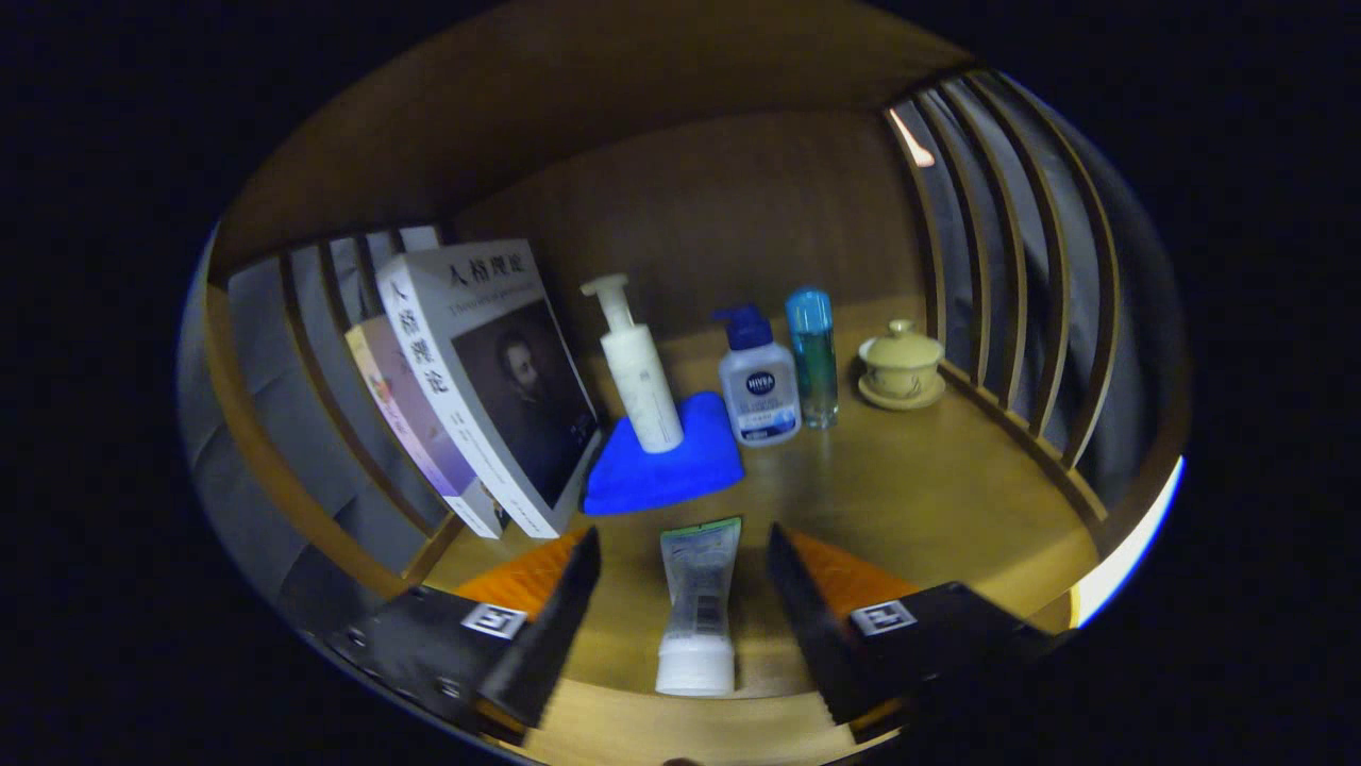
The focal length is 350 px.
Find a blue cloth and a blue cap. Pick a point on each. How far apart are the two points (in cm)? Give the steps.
Blue cloth: pixel (640, 480), depth: about 26.5 cm
Blue cap: pixel (805, 306), depth: about 24.5 cm
Offset across the image: about 19.8 cm
Depth offset = 26.5 - 24.5 = 2.0 cm
Distance = sqrt(offset across the image^2 + depth offset^2) = sqrt(19.8^2 + 2.0^2) = 19.9 cm
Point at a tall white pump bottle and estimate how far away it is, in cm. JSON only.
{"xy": [631, 349], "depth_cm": 26.8}
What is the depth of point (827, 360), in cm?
27.0
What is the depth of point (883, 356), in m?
0.280
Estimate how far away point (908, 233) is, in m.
0.277
